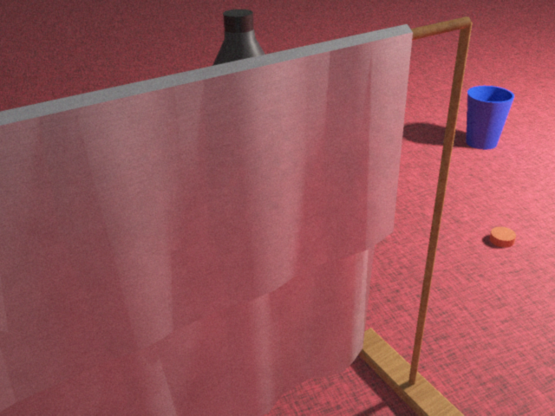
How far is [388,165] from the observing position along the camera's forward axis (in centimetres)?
35.9

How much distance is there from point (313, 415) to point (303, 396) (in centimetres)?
2.4

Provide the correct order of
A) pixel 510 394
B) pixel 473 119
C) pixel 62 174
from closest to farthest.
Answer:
pixel 62 174
pixel 510 394
pixel 473 119

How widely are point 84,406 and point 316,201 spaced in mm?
184

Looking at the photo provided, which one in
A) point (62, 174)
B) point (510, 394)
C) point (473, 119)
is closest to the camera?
point (62, 174)

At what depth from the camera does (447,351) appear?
582mm

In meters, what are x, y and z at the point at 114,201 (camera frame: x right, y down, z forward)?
(-0.077, -0.003, 0.266)

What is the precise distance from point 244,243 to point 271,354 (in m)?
0.127

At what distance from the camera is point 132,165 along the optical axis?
26.3 cm

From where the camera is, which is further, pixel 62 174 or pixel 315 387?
pixel 315 387

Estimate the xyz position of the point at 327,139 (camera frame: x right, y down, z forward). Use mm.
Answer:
(29, -40, 323)

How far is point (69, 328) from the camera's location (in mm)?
285

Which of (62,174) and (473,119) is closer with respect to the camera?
(62,174)

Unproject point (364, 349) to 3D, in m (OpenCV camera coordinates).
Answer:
(0.090, 0.147, 0.573)

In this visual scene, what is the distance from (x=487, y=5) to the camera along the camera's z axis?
1786 mm

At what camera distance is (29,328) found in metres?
0.273

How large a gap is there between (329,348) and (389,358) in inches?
5.55

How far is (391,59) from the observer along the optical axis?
1.050 ft

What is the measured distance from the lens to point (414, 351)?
0.509 m

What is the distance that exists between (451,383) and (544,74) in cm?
95.7

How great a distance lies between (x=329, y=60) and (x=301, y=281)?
163 millimetres

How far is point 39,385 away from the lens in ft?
0.950
